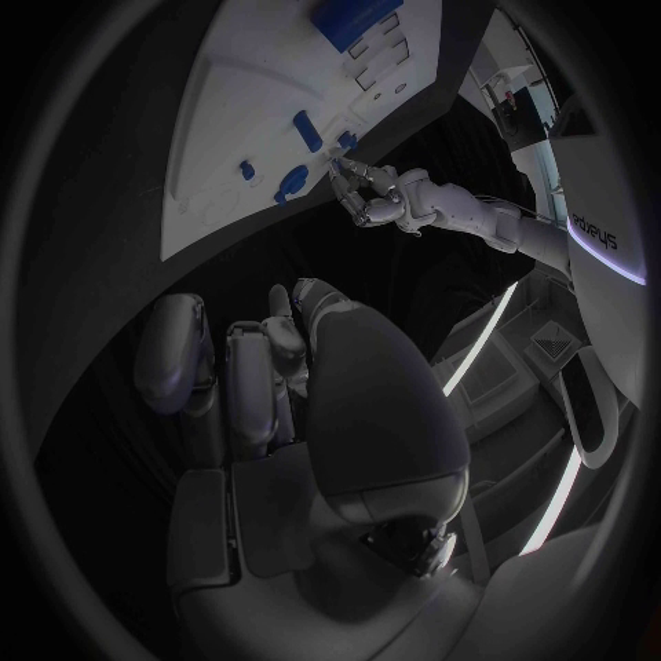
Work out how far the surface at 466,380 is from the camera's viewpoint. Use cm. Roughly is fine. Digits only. 232
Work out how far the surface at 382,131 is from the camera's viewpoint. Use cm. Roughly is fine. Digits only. 35
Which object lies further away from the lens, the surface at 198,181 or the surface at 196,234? surface at 196,234
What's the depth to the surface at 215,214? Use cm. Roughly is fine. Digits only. 20
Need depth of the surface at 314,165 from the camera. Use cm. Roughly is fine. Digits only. 31
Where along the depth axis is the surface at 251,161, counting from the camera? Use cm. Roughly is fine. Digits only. 16
